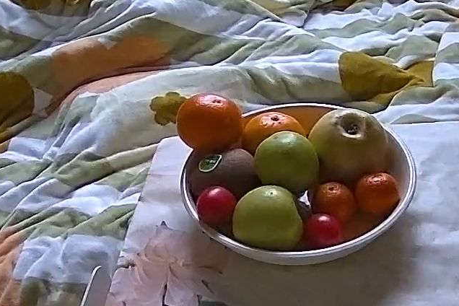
Ranking the objects by how close they appear to the image's bottom edge, closest first, does the kiwi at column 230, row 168 rank above the large orange at column 206, row 120? Answer: yes
A scanner reads this picture one horizontal line at a time, beginning with the bottom line. Which of the kiwi or the large orange at column 206, row 120 does it reach first? Answer: the kiwi
